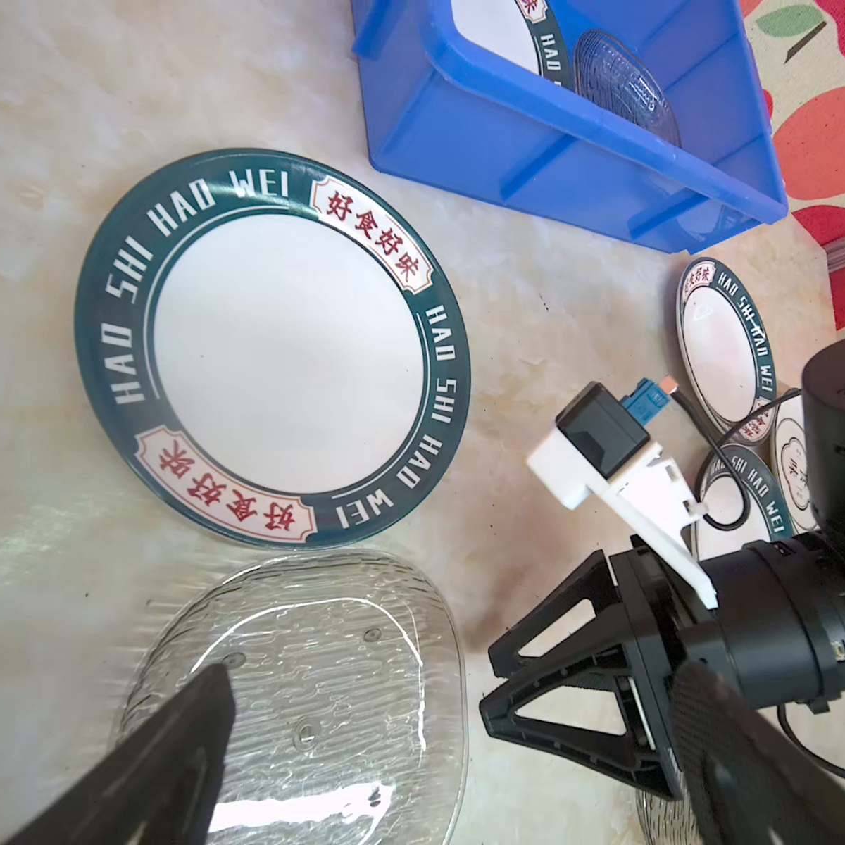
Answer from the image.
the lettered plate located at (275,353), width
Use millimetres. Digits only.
178

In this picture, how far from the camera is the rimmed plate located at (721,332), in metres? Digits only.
0.490

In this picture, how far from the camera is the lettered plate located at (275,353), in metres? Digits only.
0.225

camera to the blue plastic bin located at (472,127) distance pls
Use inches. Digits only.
10.1

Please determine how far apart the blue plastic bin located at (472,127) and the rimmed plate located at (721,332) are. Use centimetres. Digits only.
36.0

